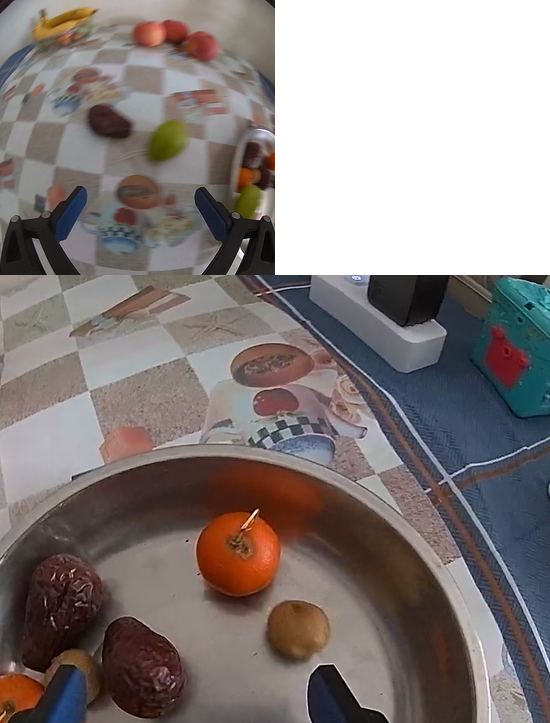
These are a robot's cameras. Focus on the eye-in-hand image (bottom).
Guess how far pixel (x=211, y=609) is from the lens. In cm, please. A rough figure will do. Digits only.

17

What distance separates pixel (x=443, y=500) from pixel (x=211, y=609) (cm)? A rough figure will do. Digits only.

14

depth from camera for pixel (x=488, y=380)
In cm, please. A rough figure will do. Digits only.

28

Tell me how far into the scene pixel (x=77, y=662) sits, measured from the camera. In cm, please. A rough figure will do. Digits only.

14

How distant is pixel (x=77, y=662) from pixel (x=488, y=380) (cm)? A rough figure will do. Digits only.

33

